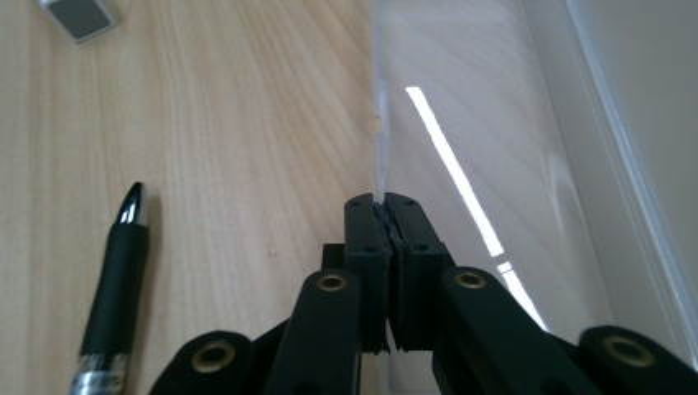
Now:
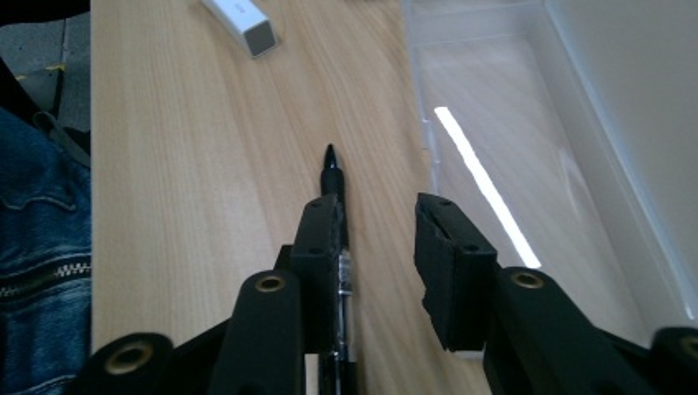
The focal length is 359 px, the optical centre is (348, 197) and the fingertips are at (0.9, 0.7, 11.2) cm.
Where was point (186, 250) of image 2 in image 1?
out of view
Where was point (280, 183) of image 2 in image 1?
[66, 234]
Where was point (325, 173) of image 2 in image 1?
[114, 230]
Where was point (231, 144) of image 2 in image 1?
[12, 168]
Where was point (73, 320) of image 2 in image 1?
out of view
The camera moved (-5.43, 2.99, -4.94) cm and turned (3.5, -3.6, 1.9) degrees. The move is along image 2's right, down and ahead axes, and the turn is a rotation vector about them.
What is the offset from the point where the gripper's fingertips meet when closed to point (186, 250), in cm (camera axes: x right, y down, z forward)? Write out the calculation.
In image 1: out of view, so can't triangulate
Depth by eye ≈ 16.4 cm
Right of the camera = (x - centre x) · depth / focal length = (186 - 348) · 16.4 / 359 = -7.4 cm
Down from the camera = (y - centre y) · depth / focal length = (250 - 197) · 16.4 / 359 = 2.4 cm
Offset = (right, down, depth) - fingertips = (-7.4, 2.4, 16.4) - (0.9, 0.7, 11.2) = (-8.3, 1.7, 5.2) cm
Between the fingers? no
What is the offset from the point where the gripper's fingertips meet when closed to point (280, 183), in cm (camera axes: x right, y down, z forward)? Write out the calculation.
In image 1: (66, 234)
Lens distortion: small
With the camera's turn undone = (66, 234) rotated by (-3.5, 3.6, -1.9) degrees = (100, 263)
Disparity in x = 100 - 280 = -180 px
Pixels from centre = 100 - 348 = -248 px
Depth = (focal length · move right - pixels from centre · move ahead) / disparity = (359 · (-5.43) - (-248) · (-4.94)) / (-180) = (-1949.37 - 1225.12) / (-180) = -3174.49 / (-180) = 17.6 cm
Right of the camera = (x - centre x) · depth / focal length = (280 - 348) · 17.6 / 359 = -3.3 cm
Down from the camera = (y - centre y) · depth / focal length = (183 - 197) · 17.6 / 359 = -0.7 cm
Offset = (right, down, depth) - fingertips = (-3.3, -0.7, 17.6) - (0.9, 0.7, 11.2) = (-4.2, -1.4, 6.4) cm
Between the fingers? no
